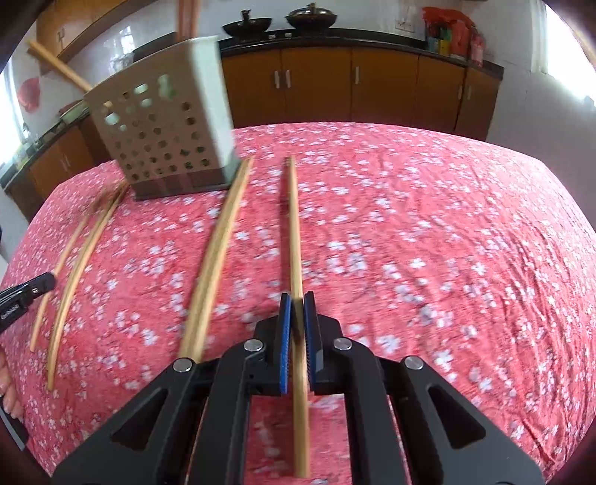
What's the z-distance of the surface at (x=117, y=199) from the camera? (in millimeters) -> ~223 mm
Check which of the surface at (x=338, y=137) and the surface at (x=214, y=144) is farther from the camera. -> The surface at (x=338, y=137)
What distance is the surface at (x=149, y=275) from the camera at? (in millimeters) -> ~149 mm
depth of the surface at (x=368, y=271)
(in millimeters) -> ~142 mm
Depth to the surface at (x=116, y=267), please. (in millimeters) -> ~156 mm
What is the Euclidean distance between the surface at (x=355, y=293) and the surface at (x=117, y=199)? (in millimeters) -> ~291 mm
Give the depth of the surface at (x=355, y=293) relative to the camera. (in millimeters) -> ~133 mm
